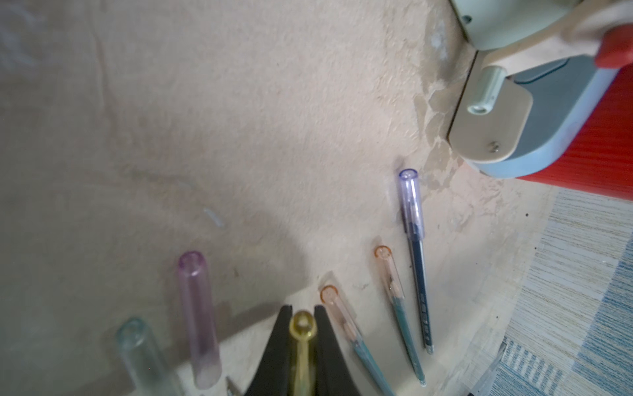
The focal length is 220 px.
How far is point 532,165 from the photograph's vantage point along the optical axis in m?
0.122

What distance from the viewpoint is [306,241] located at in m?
0.099

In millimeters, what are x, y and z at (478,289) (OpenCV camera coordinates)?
(216, 115, 277)

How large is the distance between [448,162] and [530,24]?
7.5 cm

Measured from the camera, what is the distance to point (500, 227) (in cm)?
26.5

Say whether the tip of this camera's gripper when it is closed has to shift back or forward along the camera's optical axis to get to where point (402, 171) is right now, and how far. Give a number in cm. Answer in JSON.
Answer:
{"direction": "forward", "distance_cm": 2.8}

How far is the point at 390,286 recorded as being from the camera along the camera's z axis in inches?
5.59

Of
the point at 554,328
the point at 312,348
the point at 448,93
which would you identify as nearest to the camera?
the point at 312,348

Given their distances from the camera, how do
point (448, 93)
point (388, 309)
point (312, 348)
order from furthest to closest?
point (388, 309) → point (448, 93) → point (312, 348)

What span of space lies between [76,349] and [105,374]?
0.012m

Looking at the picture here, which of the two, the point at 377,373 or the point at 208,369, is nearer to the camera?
the point at 208,369

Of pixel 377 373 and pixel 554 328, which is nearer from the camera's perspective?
pixel 377 373

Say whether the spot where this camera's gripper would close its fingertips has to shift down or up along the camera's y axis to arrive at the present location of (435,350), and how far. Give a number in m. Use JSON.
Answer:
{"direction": "down", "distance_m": 0.109}

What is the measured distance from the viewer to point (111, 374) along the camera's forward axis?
68 millimetres

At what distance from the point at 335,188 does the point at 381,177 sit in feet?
0.103

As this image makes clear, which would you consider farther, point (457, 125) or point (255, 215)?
point (457, 125)

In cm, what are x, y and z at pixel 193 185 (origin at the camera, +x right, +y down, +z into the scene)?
(-3.5, -0.2, 6.8)

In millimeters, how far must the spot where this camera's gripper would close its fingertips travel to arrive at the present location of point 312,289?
15

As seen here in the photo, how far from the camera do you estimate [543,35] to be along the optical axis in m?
0.087

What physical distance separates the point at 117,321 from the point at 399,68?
0.466 ft

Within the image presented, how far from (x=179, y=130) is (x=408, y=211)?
0.122 m

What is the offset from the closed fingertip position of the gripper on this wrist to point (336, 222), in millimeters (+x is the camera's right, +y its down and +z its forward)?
(14, -37, 11)

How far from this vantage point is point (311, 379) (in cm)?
6.1

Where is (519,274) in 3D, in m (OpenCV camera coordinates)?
(0.405, 0.145, 0.419)

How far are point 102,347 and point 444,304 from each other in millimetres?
260

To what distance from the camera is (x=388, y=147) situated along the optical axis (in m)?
0.115

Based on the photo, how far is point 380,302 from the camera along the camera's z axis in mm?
148
